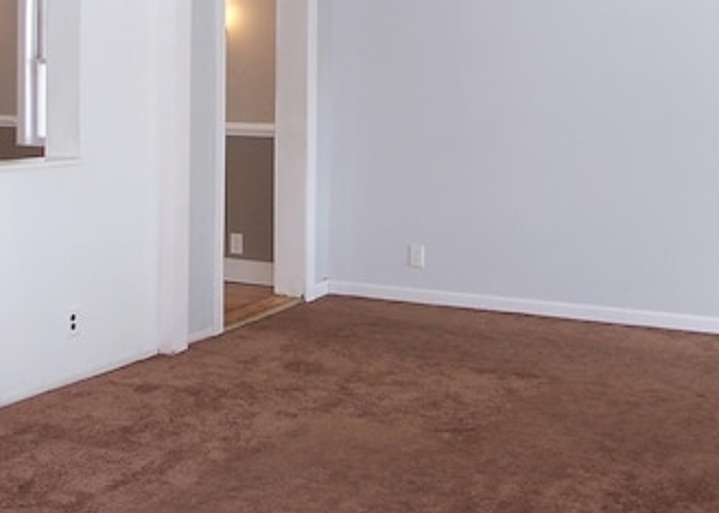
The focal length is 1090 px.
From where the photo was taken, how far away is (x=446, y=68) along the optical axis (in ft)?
20.1

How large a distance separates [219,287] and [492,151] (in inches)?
68.1

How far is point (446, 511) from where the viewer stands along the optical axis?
3.44 m

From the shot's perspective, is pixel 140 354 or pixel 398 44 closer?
pixel 140 354

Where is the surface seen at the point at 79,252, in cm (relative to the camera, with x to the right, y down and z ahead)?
(-121, -2, 470)

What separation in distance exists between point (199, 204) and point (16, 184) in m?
1.10

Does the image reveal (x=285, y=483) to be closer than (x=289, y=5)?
Yes

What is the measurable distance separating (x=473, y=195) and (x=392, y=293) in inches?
30.4

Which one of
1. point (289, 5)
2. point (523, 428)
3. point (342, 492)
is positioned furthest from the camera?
point (289, 5)

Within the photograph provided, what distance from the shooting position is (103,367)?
4.89 meters

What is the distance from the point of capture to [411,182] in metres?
6.32

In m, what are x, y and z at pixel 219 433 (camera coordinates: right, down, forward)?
(-0.52, 0.65, 4.11)

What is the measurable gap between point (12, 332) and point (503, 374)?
2129mm

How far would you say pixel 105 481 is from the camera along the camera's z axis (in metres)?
3.62

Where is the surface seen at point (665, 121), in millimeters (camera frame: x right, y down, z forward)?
(1599, -710, 5709)

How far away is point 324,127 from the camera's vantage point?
639cm

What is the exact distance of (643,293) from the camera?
5898 mm

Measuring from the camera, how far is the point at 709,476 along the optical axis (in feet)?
12.4

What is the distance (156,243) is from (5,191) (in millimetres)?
968

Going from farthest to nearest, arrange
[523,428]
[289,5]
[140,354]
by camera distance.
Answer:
[289,5]
[140,354]
[523,428]

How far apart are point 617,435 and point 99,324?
225 cm

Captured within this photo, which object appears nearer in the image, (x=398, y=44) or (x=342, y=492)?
(x=342, y=492)

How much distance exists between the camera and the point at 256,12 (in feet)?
21.6
